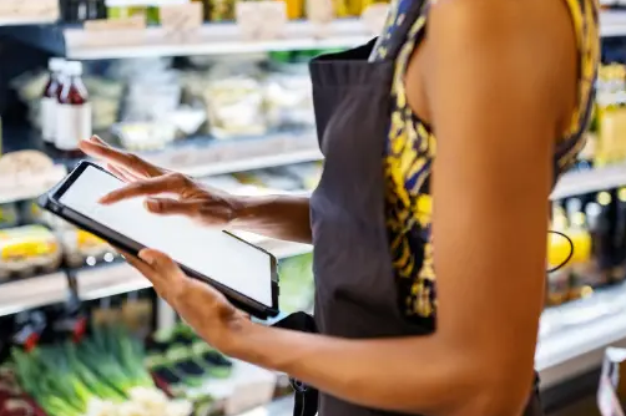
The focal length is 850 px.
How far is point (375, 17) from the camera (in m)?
2.444
